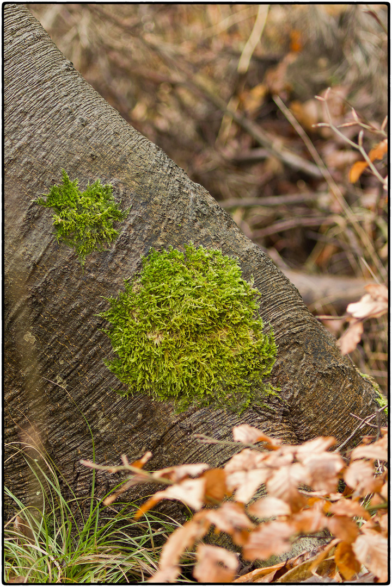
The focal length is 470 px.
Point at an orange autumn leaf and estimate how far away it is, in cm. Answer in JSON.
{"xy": [179, 493], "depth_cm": 31.4}
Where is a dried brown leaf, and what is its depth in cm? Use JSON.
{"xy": [181, 471], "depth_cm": 33.3}
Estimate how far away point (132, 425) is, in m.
0.499
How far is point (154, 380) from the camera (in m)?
0.485
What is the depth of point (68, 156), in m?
0.480
